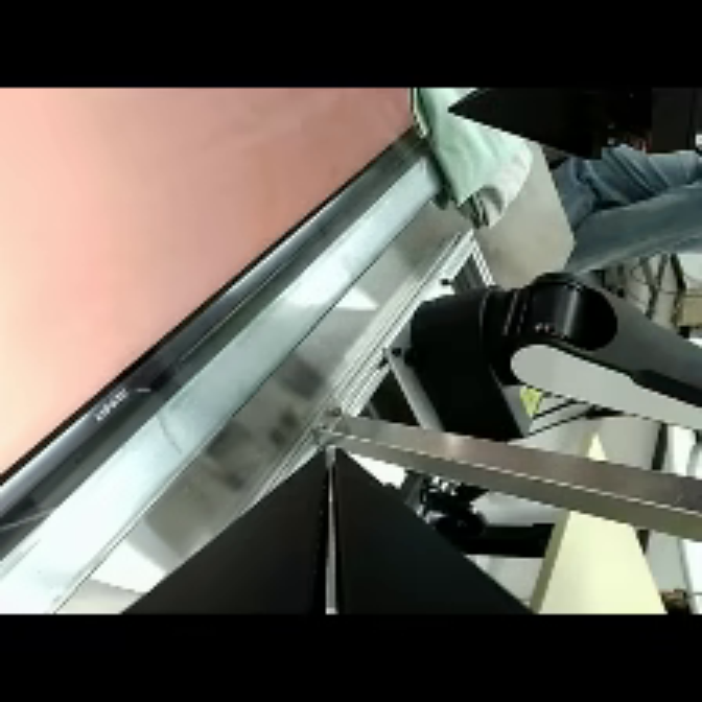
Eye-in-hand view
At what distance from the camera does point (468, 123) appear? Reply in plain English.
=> From the look of it, point (468, 123) is 81.9 centimetres from the camera.
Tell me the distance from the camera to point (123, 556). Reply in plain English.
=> From the viewpoint of this photo, point (123, 556) is 42.9 centimetres away.
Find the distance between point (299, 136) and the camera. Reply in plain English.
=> Point (299, 136) is at a depth of 63.0 centimetres.
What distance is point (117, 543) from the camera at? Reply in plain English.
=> The camera is separated from point (117, 543) by 42.5 centimetres.
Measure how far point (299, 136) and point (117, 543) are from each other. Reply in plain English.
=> A straight line from point (299, 136) to point (117, 543) would be 37.0 centimetres long.
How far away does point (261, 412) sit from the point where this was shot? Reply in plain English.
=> Point (261, 412) is at a depth of 53.8 centimetres.
